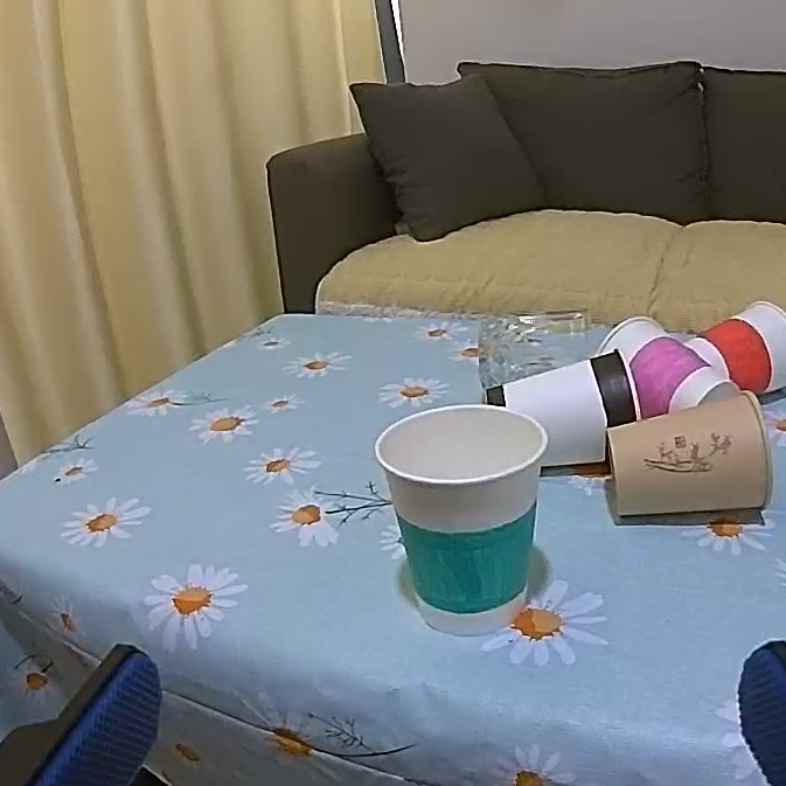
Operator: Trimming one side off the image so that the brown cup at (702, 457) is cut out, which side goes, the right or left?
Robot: Right
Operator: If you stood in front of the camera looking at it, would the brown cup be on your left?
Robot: Yes
